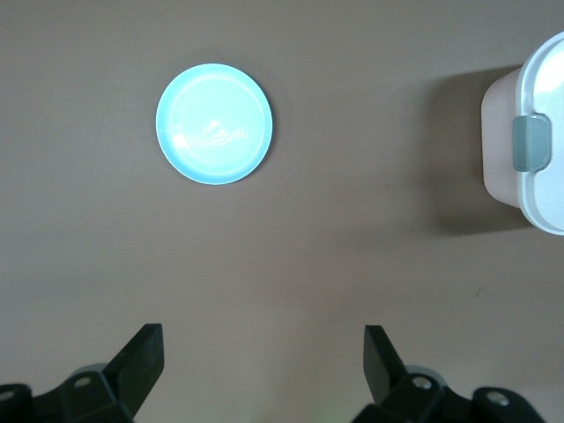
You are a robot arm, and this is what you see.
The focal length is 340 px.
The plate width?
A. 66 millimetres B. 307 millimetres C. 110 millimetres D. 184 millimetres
D. 184 millimetres
